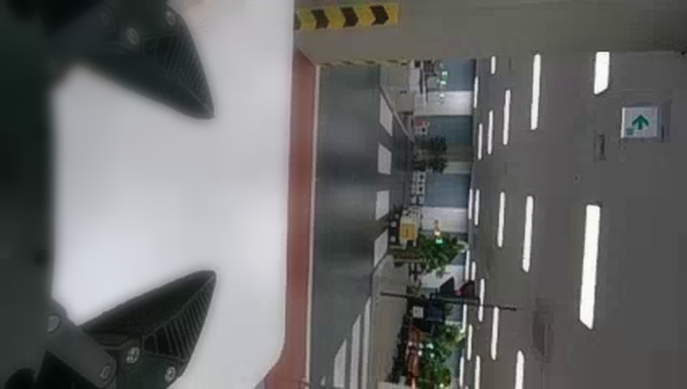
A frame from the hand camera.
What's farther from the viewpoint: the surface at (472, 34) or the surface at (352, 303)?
surface at (352, 303)
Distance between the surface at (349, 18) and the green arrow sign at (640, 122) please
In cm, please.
227
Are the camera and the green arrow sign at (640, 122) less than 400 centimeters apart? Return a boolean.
True
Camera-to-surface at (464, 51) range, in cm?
257
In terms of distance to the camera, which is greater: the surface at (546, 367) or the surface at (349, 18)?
surface at (546, 367)
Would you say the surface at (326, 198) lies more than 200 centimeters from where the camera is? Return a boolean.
True
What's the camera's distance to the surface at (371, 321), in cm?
648
